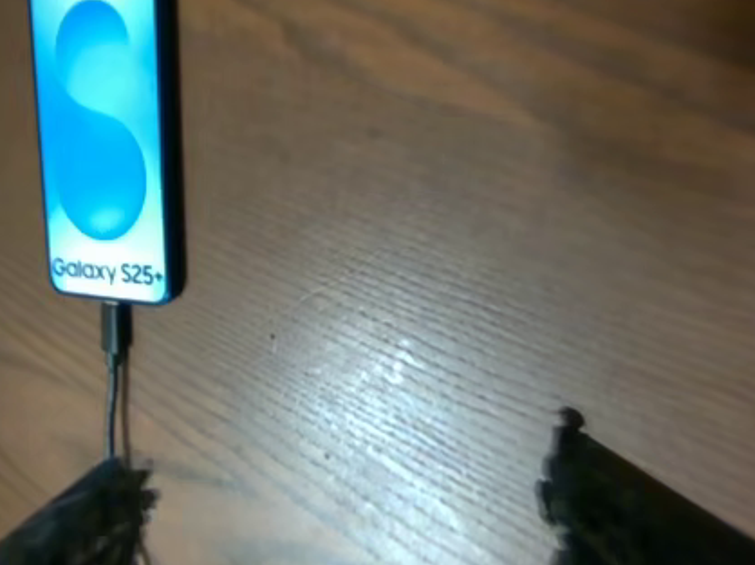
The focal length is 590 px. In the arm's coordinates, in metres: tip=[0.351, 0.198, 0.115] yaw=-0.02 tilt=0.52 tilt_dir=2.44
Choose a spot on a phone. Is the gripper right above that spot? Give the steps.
Phone: pixel (103, 20)
Where the gripper would land: (466, 345)
Offset right in the image ≈ -0.149 m
Offset up in the image ≈ 0.126 m
Image right, in the arm's axes = (cos(yaw), sin(yaw)) = (cos(-0.02), sin(-0.02)) = (1.000, -0.020)
Image up, in the arm's axes = (-sin(yaw), cos(yaw)) = (0.020, 1.000)
Move = offset right × image right + offset up × image up = -0.149 × (1.000, -0.020) + 0.126 × (0.020, 1.000) = (-0.146, 0.129) m
New position = tip + move = (0.351, 0.198) + (-0.146, 0.129) = (0.205, 0.327) m
Length of the move = √((-0.146)² + 0.129²) = 0.195 m
Lined up (within 0.02 m)? 0.195 ≥ 0.02, so no
